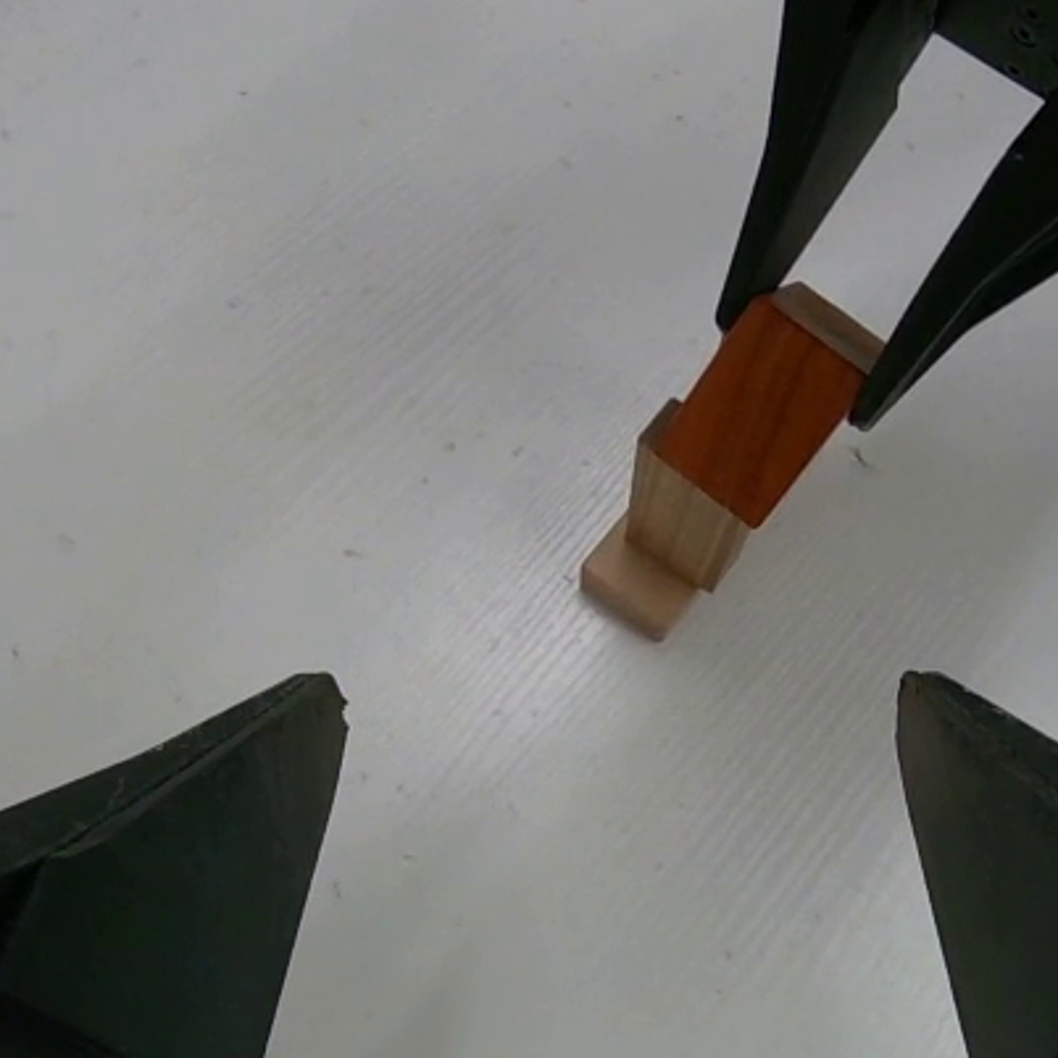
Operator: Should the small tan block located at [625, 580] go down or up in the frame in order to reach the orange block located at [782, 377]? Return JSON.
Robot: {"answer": "up"}
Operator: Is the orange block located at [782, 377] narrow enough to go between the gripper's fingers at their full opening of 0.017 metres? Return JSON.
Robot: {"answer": false}
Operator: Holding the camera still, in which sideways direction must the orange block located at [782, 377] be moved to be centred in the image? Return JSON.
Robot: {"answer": "left"}
